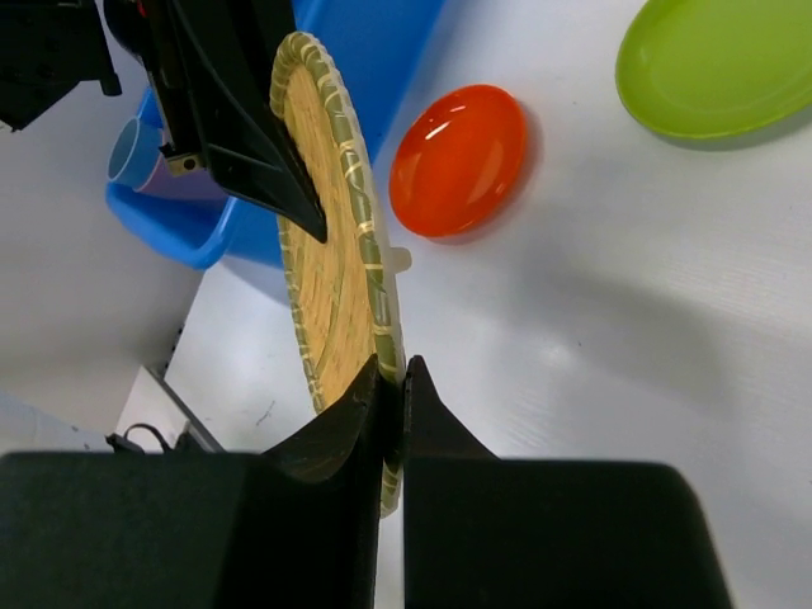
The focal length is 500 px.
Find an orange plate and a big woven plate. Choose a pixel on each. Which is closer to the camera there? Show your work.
Orange plate: at (458, 159), depth ≈ 46.9 cm
Big woven plate: at (339, 279), depth ≈ 20.1 cm
Depths: 20.1 < 46.9
Closer to the camera: big woven plate
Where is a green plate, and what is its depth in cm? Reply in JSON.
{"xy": [708, 69], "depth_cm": 34.1}
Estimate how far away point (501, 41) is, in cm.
48.0
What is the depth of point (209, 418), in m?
0.643
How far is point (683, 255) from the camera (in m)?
0.328
